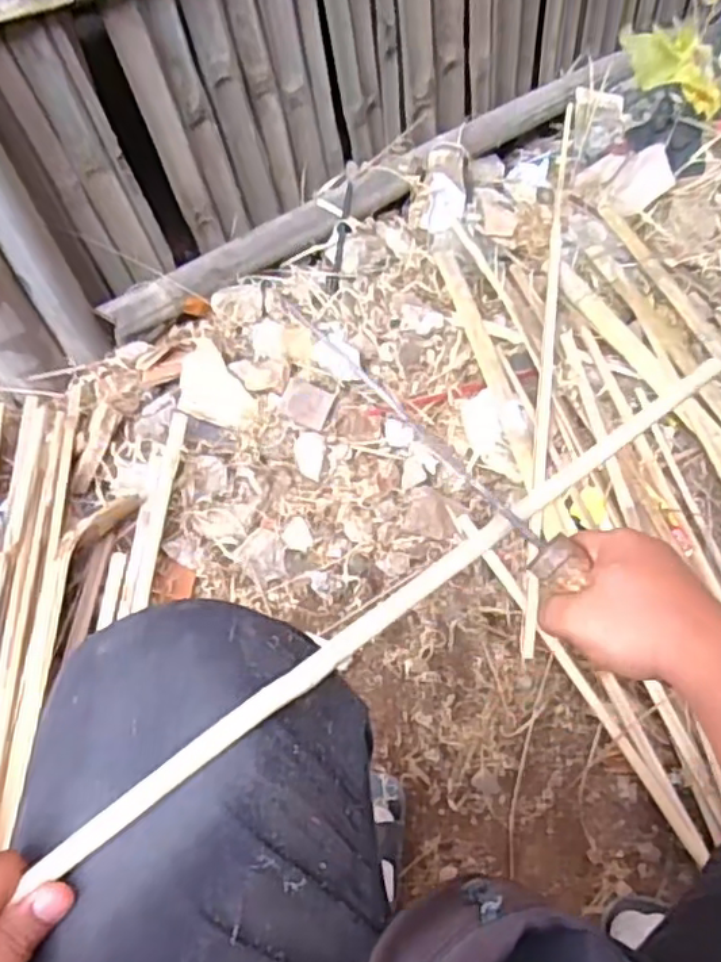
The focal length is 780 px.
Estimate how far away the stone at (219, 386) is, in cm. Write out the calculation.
Edges: (188, 353), (244, 429)
Physical size ≈ 10.5 cm
Size in the image = √((244 - 188)² + (429 - 353)²) = 94 px
Distance from the camera = focal length · physical size / size in the image = 780 · 10.5 / 94 = 87.1 cm
